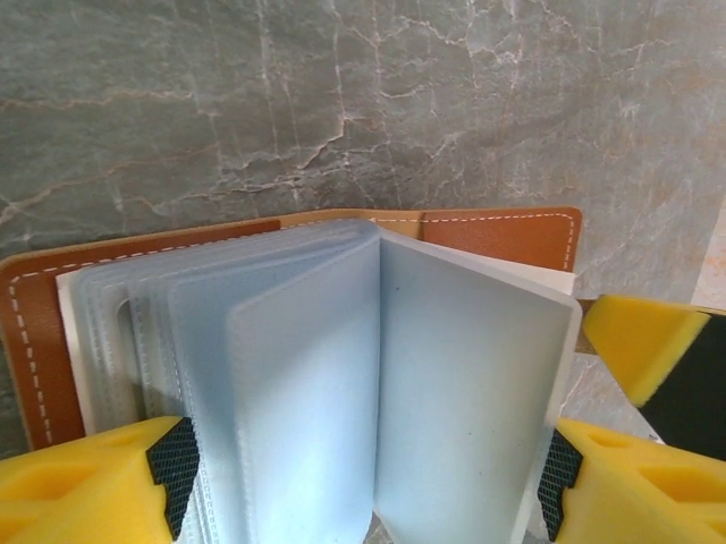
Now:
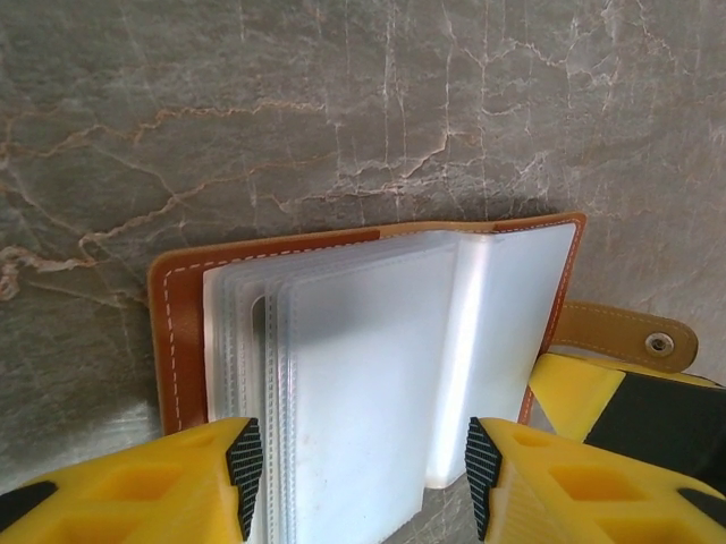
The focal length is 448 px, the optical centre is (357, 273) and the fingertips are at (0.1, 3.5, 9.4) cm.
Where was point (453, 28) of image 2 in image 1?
[336, 6]
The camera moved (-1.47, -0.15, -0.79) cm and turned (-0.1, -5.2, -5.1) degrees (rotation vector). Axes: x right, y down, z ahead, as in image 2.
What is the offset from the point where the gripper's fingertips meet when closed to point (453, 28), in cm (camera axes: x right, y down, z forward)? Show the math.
Match in image 1: (336, 6)
Lens distortion: small
With the camera's turn undone = (336, 6) rotated by (0.1, 5.2, 5.1) degrees = (401, 5)
Disparity in x = 401 − 453 = -52 px
Pixels from centre = 401 − 357 = 44 px
Depth = (focal length × move right − pixels from centre × move ahead) ÷ disparity = (448 × (-1.47) − 44 × (-0.79)) ÷ (-52) = (-658.56 − (-34.76)) ÷ (-52) = -623.8 ÷ (-52) = 12.0 cm
Right of the camera = (x − centre x) × depth ÷ focal length = (453 − 357) × 12.0 ÷ 448 = 2.6 cm
Down from the camera = (y − centre y) × depth ÷ focal length = (28 − 273) × 12.0 ÷ 448 = -6.6 cm
From the fingertips = (right, down, depth) − fingertips = (2.6, -6.6, 12.0) − (0.1, 3.5, 9.4) = (2.5, -10.1, 2.6) cm
If I closed now, would that point be between the fingertips? no
